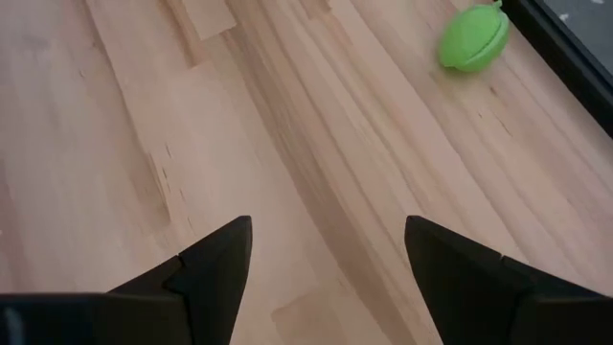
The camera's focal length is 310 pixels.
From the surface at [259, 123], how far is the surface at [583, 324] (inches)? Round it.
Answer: I'd say 11 in.
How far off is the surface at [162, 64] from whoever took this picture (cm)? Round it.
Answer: It's roughly 31 cm from the lens.
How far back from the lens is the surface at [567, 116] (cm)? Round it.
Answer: Roughly 29 cm.
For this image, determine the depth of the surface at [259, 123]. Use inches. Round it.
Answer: About 12 in from the camera.
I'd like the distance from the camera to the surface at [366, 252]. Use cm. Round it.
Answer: It's about 26 cm away.
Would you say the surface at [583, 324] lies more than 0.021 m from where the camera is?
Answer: Yes
